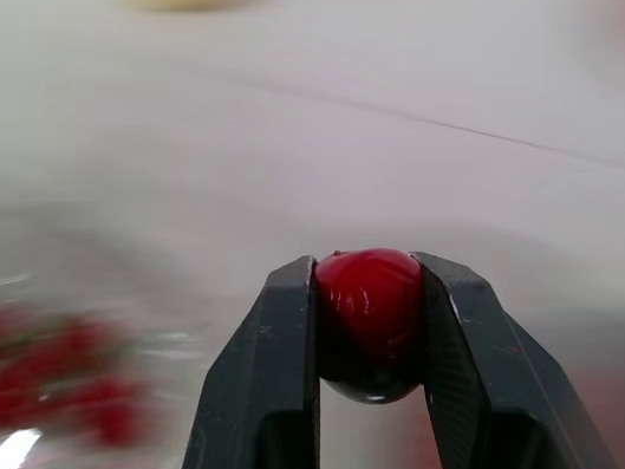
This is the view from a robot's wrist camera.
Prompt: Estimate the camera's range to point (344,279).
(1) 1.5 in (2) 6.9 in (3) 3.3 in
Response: (3) 3.3 in

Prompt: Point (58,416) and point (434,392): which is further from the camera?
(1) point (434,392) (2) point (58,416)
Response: (2) point (58,416)

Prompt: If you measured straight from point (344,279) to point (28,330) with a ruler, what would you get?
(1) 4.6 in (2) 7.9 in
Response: (2) 7.9 in

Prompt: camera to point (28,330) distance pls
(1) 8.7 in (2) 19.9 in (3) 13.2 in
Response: (1) 8.7 in

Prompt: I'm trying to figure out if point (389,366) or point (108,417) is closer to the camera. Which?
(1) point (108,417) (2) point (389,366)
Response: (2) point (389,366)

